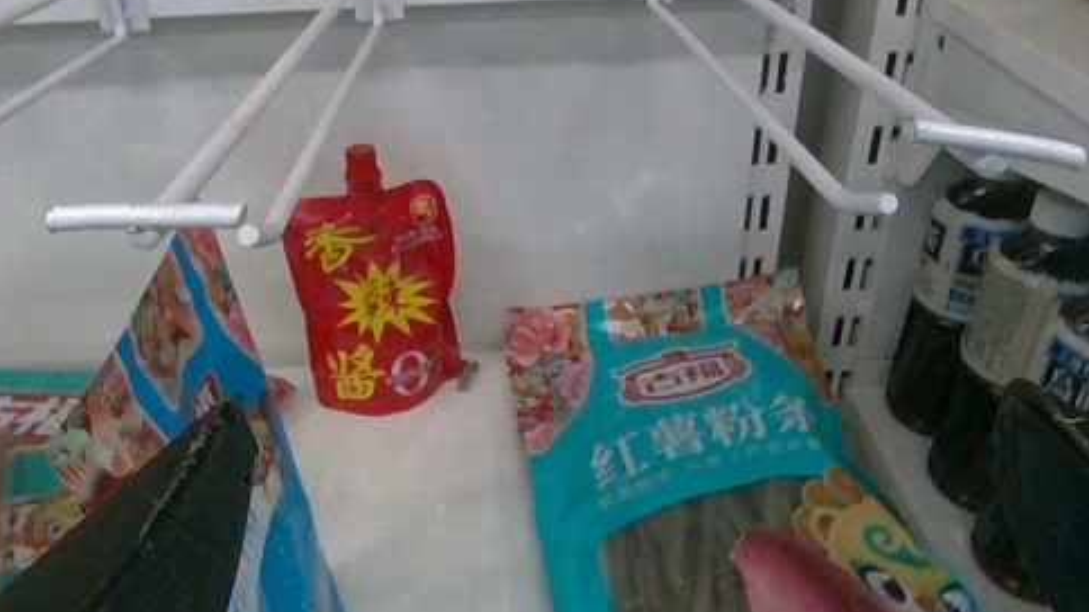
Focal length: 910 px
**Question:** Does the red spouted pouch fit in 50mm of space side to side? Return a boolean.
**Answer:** false

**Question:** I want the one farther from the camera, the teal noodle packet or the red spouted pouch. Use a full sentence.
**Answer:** Between the teal noodle packet and the red spouted pouch, the greater distance from the camera belongs to the red spouted pouch.

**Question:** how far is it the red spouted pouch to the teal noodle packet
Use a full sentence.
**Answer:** Measured point to point, the red spouted pouch and the teal noodle packet are 255mm apart.

